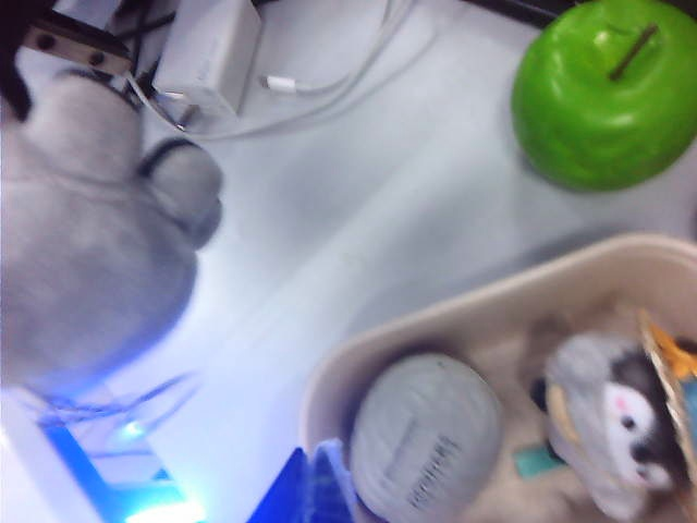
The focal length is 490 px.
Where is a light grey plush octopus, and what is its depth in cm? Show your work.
Location: (105, 228)
Edges: (110, 88), (111, 369)
Size in the image = sqrt((111 - 110)^2 + (369 - 88)^2) = 281 px
True size ≈ 5.6 cm
Depth = focal length * true size / size in the image = 490 * 5.6 / 281 = 9.8 cm
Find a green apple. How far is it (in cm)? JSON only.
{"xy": [603, 102], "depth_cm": 19.0}
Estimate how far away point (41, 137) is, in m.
0.092
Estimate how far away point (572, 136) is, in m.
0.199
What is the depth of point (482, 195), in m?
0.260
